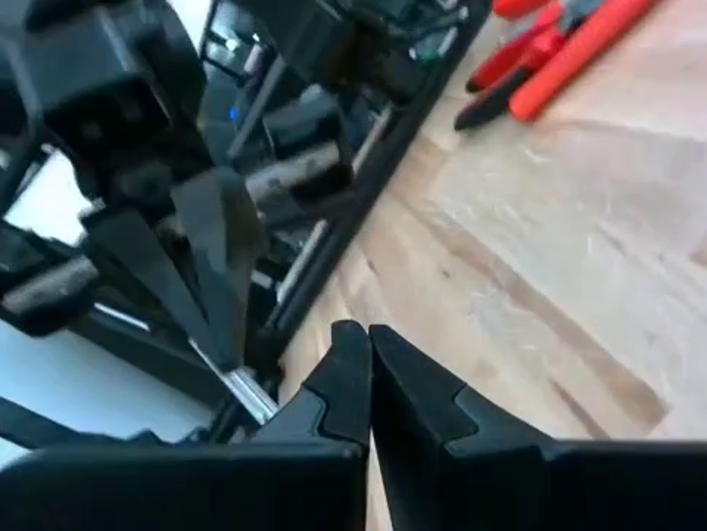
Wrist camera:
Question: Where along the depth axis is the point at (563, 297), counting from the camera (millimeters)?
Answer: about 225 millimeters

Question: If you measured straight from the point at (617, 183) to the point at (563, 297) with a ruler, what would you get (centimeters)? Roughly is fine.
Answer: about 6 centimeters

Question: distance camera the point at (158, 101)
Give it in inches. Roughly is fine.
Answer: about 7 inches

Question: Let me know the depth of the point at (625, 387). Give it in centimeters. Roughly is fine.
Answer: about 18 centimeters

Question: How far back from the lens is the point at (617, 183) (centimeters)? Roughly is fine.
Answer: about 23 centimeters

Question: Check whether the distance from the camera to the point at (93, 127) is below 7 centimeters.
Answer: no

